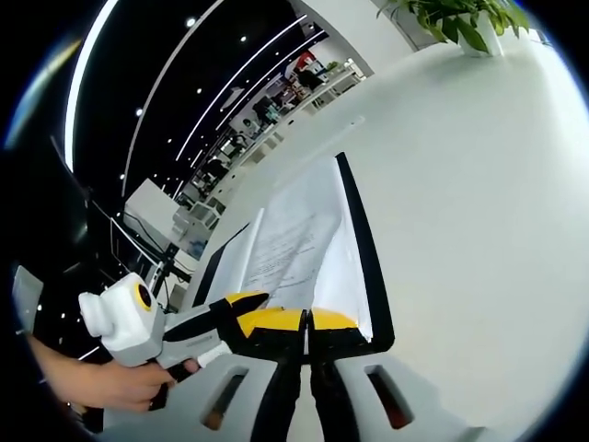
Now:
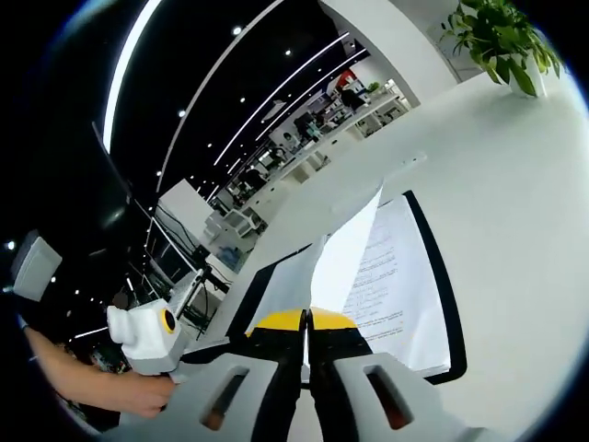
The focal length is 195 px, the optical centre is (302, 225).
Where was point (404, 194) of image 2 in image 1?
[336, 157]
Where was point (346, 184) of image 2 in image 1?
[290, 158]
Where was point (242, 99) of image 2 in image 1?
[199, 90]
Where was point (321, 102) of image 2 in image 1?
[279, 85]
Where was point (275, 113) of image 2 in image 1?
[234, 101]
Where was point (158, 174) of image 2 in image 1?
[122, 177]
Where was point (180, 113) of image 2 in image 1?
[138, 112]
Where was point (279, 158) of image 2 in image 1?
[240, 145]
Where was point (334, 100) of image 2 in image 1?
[293, 82]
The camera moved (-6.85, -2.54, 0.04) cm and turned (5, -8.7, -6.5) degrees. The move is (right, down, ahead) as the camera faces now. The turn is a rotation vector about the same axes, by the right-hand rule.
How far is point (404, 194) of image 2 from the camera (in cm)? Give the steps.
Match in image 1: (336, 157)
Lens distortion: too large to triangulate
Estimated depth ≈ 33.3 cm
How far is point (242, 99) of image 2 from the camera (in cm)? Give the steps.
Match in image 1: (199, 90)
Lens distortion: too large to triangulate
Estimated depth ≈ 363.2 cm
